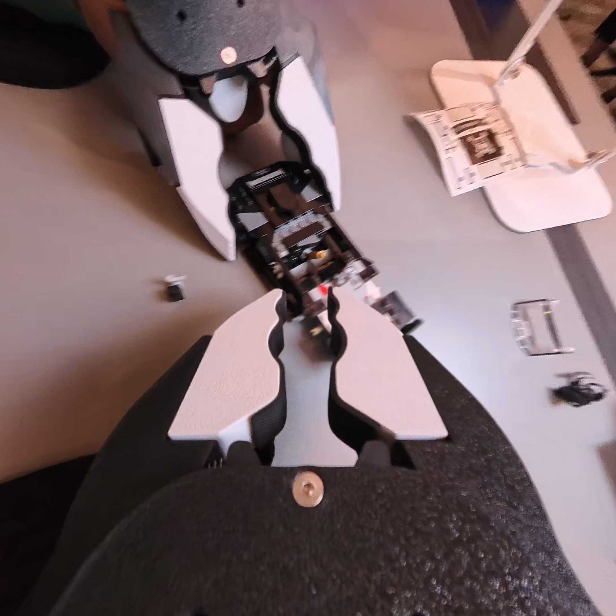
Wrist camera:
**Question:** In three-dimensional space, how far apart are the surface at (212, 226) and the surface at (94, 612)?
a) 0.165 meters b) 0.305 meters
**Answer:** a

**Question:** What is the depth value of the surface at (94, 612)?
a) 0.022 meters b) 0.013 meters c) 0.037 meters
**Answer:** c

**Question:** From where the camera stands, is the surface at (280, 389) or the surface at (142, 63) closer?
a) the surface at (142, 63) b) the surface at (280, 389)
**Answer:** b

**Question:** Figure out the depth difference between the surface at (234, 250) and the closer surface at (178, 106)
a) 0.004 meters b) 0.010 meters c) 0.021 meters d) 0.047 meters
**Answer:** d

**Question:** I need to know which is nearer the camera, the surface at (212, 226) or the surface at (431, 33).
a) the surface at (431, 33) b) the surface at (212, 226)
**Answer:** b

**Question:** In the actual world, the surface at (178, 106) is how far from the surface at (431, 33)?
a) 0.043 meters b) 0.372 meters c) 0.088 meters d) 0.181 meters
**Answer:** b

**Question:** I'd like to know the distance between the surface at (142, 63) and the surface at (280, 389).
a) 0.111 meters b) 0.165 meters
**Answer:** b

